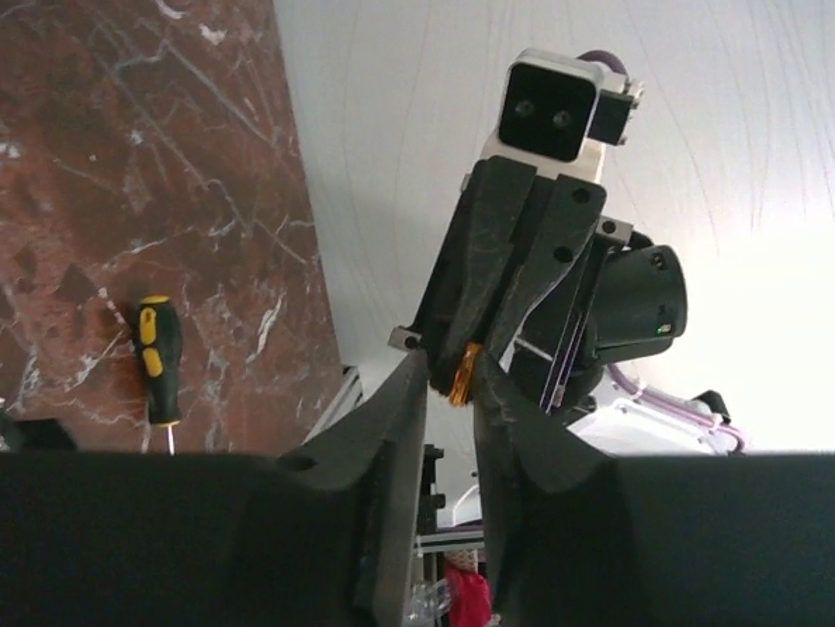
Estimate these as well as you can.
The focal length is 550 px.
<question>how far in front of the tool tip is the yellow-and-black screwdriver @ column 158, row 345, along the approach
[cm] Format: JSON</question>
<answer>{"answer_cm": 11.3}</answer>
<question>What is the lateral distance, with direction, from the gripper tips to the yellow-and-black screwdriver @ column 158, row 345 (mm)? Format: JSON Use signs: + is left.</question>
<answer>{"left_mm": 179}</answer>
